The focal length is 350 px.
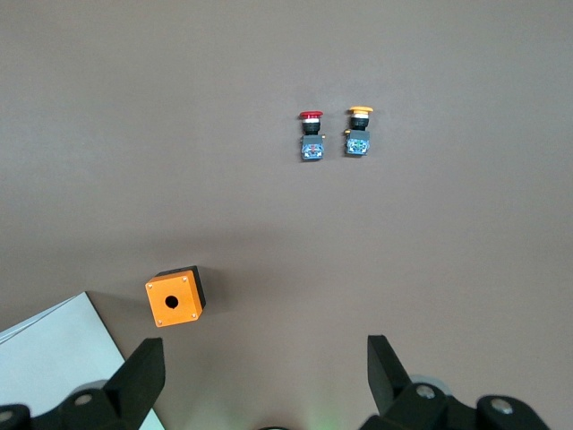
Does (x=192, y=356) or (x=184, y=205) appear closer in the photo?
(x=184, y=205)

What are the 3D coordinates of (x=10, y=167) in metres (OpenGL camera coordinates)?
(-0.484, 0.084, -0.596)

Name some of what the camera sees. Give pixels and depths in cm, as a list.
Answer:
- orange box [174,298]: 57.9 cm
- red button [311,134]: 57.3 cm

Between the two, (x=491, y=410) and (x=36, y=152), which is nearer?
(x=491, y=410)

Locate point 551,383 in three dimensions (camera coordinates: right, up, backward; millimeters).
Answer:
(508, -324, -665)

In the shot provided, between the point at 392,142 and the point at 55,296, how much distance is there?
667 millimetres

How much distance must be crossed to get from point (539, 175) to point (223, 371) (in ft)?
2.221

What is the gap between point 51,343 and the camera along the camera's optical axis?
0.500m

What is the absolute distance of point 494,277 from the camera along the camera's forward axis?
0.632m

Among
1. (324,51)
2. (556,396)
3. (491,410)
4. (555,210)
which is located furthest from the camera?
(556,396)

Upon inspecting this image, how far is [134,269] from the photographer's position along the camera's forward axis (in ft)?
2.049

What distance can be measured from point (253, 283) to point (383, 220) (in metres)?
0.259

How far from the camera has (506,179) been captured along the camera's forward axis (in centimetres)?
60.6

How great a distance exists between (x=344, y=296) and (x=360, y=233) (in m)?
0.122

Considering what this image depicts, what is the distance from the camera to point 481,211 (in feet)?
2.015

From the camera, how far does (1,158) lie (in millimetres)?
594

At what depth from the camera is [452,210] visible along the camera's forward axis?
2.013ft

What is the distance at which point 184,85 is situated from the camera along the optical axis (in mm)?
579
